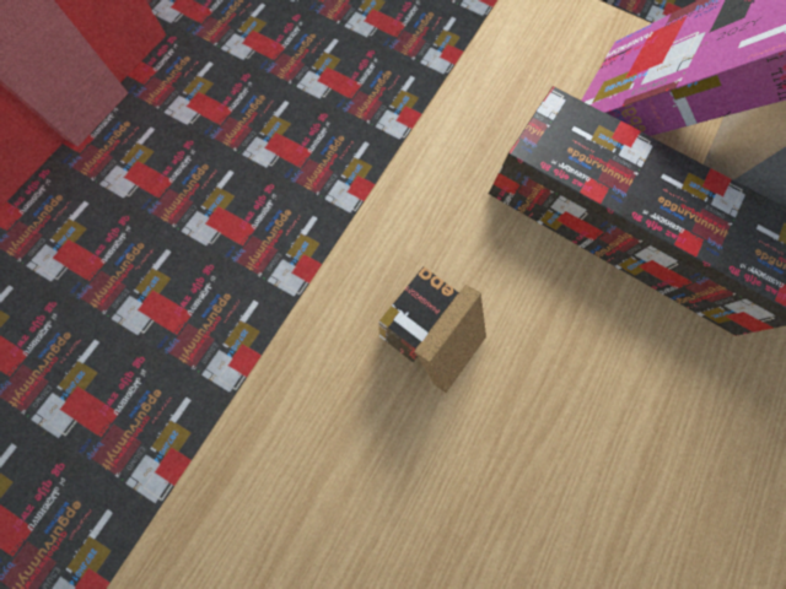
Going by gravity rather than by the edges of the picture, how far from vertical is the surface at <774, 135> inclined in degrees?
roughly 0 degrees
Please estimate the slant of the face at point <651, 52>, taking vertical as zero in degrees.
roughly 34 degrees
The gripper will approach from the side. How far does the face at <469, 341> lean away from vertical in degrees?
roughly 21 degrees
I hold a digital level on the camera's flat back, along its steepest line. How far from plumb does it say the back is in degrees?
roughly 74 degrees
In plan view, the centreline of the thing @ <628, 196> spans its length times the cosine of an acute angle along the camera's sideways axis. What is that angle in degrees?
roughly 33 degrees
